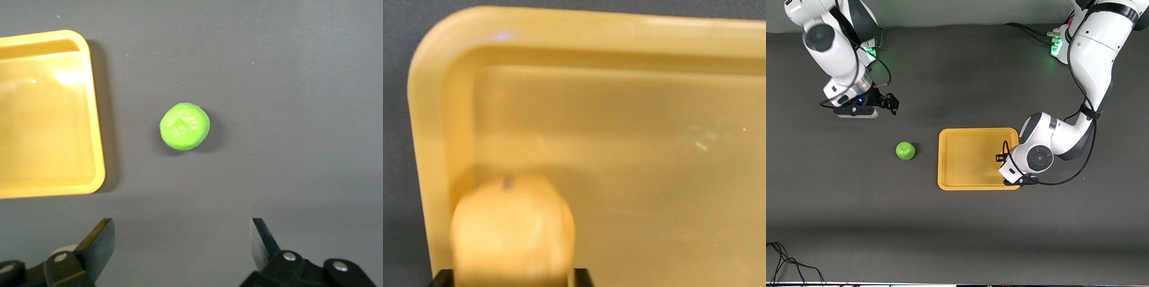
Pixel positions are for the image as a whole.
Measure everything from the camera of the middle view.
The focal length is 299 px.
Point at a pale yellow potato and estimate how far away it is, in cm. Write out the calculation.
Position in the image: (513, 241)
Endpoints: (453, 258), (573, 246)
Size in the image = √((573 - 453)² + (258 - 246)²) = 121 px
Physical size ≈ 5.5 cm
Distance = focal length × physical size / size in the image = 299 × 5.5 / 121 = 13.6 cm
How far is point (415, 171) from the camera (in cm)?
17.8
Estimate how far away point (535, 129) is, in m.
0.166
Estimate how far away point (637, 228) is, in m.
0.200
